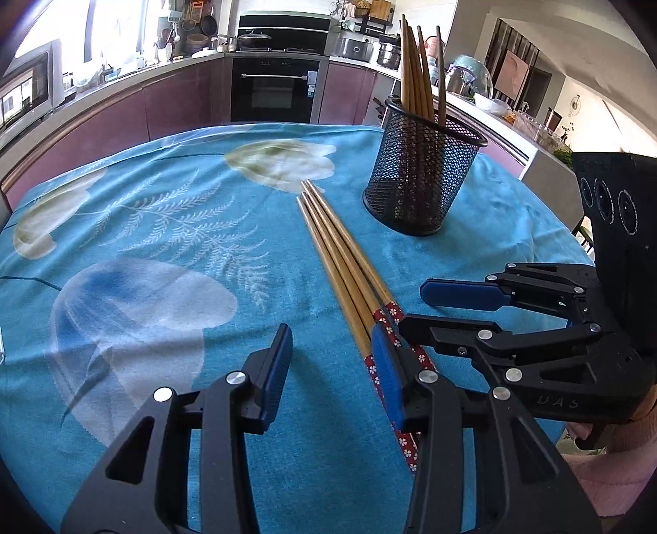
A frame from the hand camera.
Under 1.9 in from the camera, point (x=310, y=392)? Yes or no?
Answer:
no
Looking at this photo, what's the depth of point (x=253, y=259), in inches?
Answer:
approx. 6.4 in
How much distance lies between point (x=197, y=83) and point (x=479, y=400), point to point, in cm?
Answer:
approx. 186.6 cm
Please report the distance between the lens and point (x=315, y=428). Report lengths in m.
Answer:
approx. 0.101 m
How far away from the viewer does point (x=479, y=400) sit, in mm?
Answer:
approx. 63 mm
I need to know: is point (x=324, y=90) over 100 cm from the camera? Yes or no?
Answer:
yes
